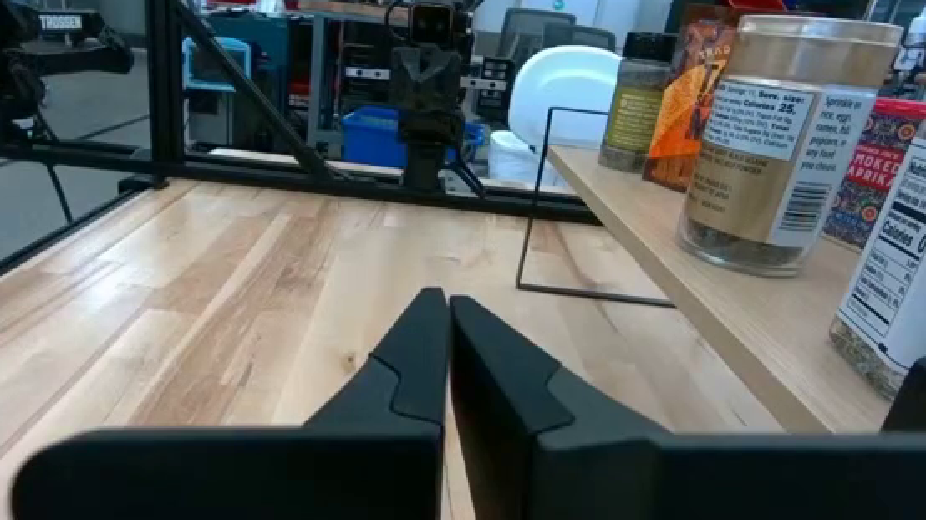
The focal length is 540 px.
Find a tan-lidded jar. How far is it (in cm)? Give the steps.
Location: (808, 62)
Edge pixels: (735, 268), (824, 19)
Span in the image = sqrt((824 - 735)^2 + (268 - 19)^2) = 264 px
Actual span ≈ 10.9 cm
Distance from the camera = focal length * actual span / span in the image = 540 * 10.9 / 264 = 22.3 cm
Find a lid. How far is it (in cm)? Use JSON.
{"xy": [649, 45], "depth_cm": 40.8}
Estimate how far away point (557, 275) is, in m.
0.589
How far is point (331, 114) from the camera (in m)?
2.875
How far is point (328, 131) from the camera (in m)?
2.785
